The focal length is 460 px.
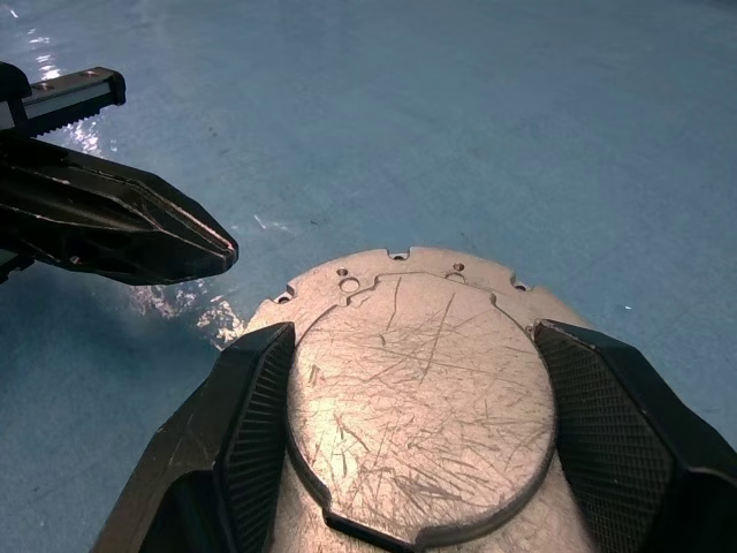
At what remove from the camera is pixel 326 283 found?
0.119m

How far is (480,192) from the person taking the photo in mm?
201

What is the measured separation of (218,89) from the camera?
0.883ft

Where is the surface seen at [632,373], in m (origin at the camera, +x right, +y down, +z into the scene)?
(0.044, 0.016, 0.073)

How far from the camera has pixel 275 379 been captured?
0.087 m

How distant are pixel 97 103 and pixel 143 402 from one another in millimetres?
102

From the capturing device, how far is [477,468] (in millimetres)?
79

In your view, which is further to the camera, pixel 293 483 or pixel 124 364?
pixel 124 364

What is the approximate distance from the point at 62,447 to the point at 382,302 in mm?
107

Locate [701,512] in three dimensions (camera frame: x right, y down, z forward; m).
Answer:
(0.044, 0.031, 0.059)

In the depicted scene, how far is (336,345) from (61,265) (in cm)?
7.7

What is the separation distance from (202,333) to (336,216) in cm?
7.4

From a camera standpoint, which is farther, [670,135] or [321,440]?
[670,135]

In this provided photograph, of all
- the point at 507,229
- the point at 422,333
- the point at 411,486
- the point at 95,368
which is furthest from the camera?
the point at 507,229

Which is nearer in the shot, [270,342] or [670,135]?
[270,342]

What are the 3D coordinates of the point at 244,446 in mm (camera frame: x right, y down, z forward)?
(-18, 26, 69)

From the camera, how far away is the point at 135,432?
13.6cm

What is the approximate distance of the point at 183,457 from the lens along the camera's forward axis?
62 mm

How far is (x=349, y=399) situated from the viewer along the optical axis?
0.090 meters

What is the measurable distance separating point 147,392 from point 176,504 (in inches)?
3.77

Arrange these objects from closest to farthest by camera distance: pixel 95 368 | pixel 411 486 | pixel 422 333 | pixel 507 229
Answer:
pixel 411 486, pixel 422 333, pixel 95 368, pixel 507 229

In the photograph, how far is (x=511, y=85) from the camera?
25.6cm

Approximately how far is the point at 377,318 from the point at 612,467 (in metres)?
0.054
